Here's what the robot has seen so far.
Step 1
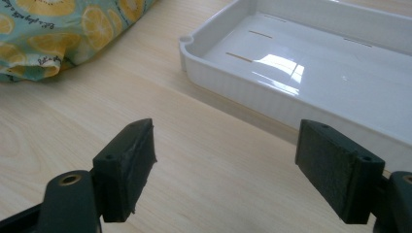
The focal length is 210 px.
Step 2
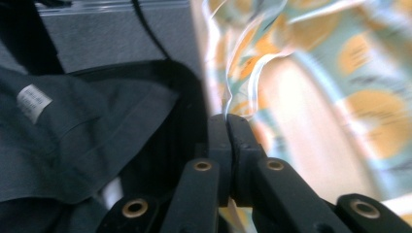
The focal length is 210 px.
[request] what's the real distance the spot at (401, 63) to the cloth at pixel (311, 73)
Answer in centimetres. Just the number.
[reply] 5.5
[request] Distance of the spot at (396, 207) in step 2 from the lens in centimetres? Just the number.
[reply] 9.9
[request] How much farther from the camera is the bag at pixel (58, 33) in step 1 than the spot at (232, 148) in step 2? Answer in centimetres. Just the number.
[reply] 13.4
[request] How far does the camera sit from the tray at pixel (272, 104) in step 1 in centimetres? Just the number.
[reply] 18.6
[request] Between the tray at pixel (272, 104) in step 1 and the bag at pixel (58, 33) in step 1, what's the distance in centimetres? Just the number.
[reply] 22.8
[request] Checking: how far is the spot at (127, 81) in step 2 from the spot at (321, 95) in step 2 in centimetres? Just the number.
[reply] 22.5
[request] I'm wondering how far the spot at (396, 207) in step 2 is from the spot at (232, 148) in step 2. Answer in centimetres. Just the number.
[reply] 8.6
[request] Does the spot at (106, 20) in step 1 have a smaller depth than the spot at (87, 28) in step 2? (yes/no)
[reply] yes
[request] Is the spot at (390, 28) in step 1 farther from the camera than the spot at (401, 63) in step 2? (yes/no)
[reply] yes
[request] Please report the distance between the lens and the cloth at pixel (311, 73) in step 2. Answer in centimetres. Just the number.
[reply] 16.6
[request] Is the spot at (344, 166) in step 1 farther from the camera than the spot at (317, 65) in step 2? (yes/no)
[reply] no
